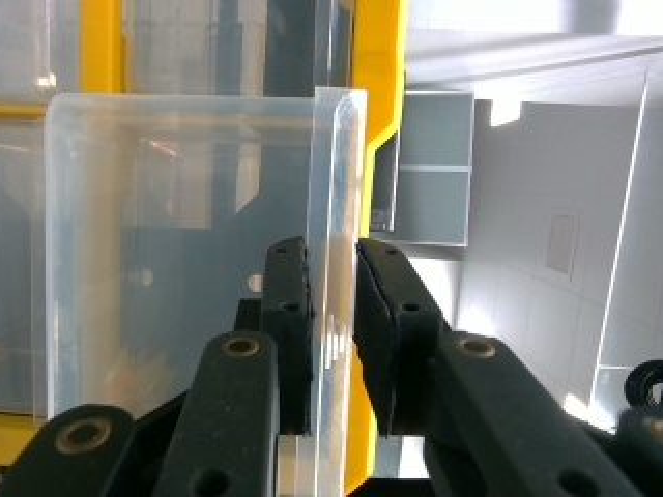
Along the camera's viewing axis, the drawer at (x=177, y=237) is 0.14 metres out.
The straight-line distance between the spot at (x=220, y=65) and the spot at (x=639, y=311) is 2.16 metres.
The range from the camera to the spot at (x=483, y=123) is 2.48 metres.
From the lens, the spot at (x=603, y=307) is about 2.01 metres away.
